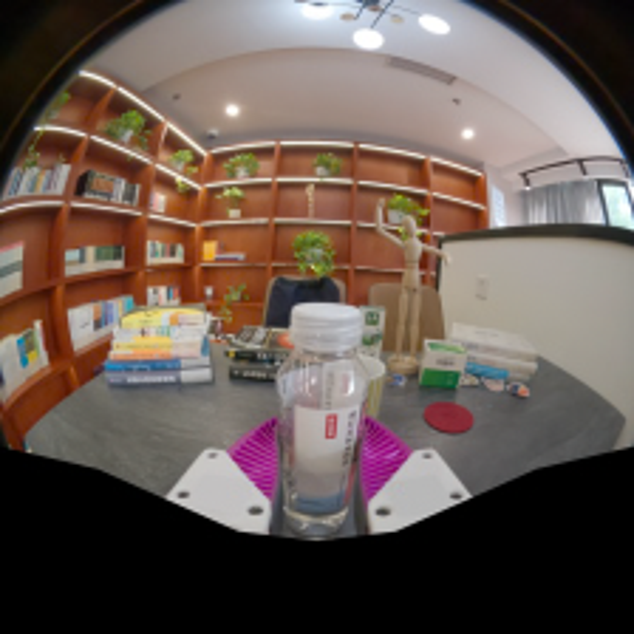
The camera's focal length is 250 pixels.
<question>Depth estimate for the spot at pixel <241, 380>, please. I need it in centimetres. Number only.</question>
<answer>43.2</answer>
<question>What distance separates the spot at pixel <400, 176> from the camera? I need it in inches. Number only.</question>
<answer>88.1</answer>
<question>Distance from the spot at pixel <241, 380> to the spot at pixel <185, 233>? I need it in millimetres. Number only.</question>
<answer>2600</answer>
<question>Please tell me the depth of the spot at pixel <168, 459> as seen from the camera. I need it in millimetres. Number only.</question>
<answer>207</answer>
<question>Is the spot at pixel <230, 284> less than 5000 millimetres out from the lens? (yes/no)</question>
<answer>Yes.</answer>
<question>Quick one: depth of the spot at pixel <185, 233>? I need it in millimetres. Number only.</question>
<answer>2387</answer>
